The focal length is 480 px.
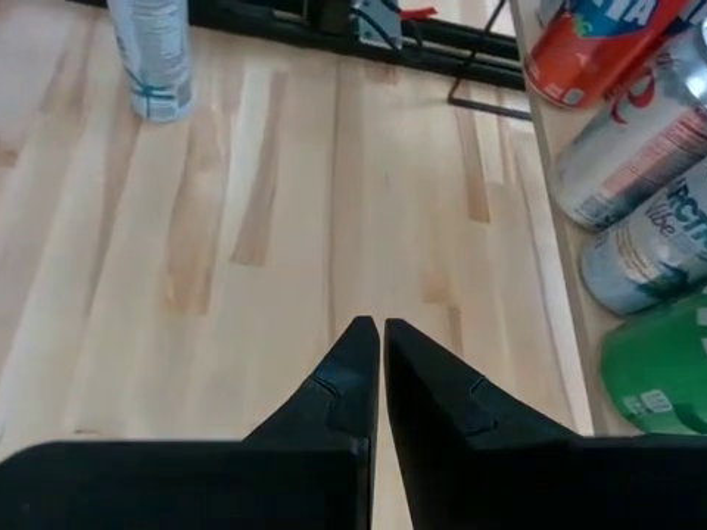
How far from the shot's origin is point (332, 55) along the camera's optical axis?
0.54 m

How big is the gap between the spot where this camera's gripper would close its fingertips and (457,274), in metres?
0.36

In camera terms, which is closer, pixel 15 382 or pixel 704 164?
pixel 704 164

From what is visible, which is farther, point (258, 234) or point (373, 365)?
point (258, 234)

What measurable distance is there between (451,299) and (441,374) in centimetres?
37.3

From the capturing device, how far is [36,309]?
0.35m

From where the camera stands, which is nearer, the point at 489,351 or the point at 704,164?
the point at 704,164

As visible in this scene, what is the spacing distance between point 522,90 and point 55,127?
51.6 cm

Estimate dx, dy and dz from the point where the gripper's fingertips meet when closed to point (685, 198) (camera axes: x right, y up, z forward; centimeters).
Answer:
(14.9, 4.9, 11.7)

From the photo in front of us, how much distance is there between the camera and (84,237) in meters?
0.38

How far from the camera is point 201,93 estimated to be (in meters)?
0.47

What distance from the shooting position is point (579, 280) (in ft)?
0.97

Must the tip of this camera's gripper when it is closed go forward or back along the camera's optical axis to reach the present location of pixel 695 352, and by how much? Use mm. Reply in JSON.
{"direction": "forward", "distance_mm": 100}

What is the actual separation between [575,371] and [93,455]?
0.47 meters

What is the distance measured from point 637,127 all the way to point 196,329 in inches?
12.76

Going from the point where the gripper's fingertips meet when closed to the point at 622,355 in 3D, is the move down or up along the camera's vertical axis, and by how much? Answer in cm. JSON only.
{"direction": "down", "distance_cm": 3.0}

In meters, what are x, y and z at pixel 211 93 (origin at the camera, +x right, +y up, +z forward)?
(-0.144, 0.174, 0.478)

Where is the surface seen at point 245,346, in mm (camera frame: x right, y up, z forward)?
(-86, -65, 377)

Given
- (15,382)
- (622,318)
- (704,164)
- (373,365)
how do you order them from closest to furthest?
(373,365) < (704,164) < (622,318) < (15,382)

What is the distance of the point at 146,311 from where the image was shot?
1.214ft

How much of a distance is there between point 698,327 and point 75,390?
375 mm

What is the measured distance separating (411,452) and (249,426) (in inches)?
11.72

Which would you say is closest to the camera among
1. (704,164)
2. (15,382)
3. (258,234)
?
(704,164)

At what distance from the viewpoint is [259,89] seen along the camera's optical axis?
1.627ft

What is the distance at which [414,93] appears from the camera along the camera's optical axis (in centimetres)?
54.9

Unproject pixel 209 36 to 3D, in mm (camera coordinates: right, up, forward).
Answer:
(-157, 250, 511)

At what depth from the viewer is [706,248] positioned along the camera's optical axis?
22.3 cm
